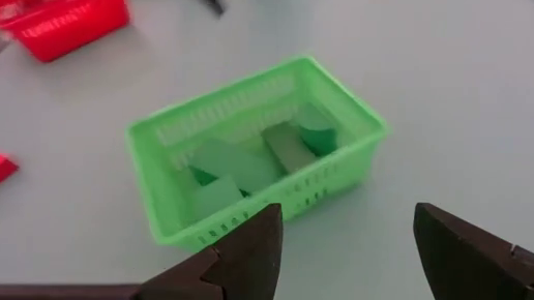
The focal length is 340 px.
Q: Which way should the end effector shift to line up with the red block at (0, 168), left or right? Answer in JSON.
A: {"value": "left"}
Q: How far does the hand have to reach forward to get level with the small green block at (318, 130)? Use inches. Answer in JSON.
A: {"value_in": 5.6}
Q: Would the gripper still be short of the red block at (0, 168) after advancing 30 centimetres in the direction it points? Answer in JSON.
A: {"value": false}
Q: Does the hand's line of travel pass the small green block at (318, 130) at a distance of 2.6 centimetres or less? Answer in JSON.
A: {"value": true}
